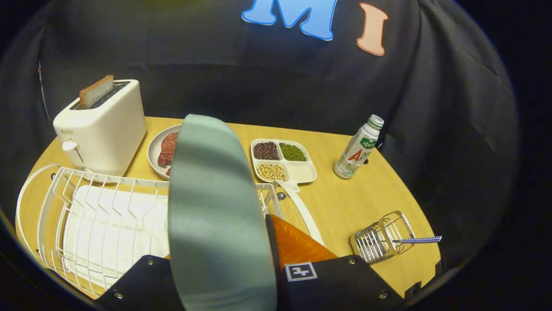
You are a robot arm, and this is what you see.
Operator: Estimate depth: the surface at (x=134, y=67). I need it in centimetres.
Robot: 37.7 cm or so.
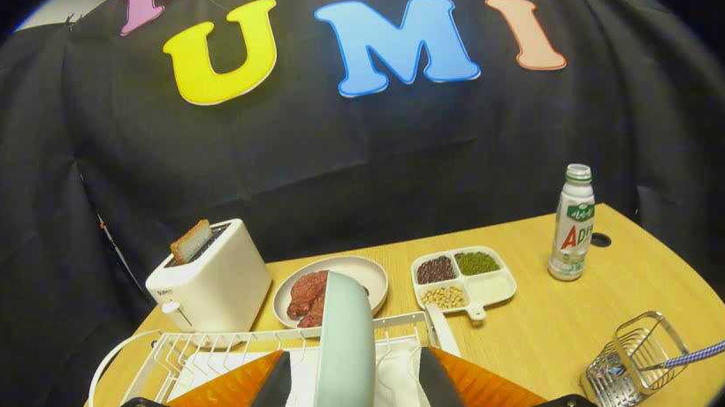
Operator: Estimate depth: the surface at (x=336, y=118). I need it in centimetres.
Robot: 63.6 cm or so.
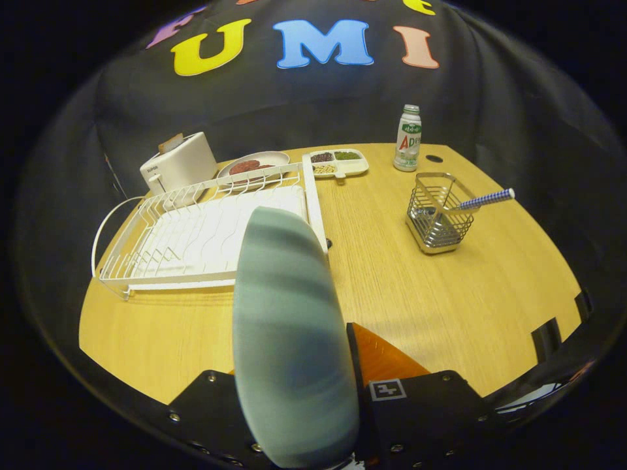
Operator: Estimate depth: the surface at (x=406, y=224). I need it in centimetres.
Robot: 32.9 cm or so.
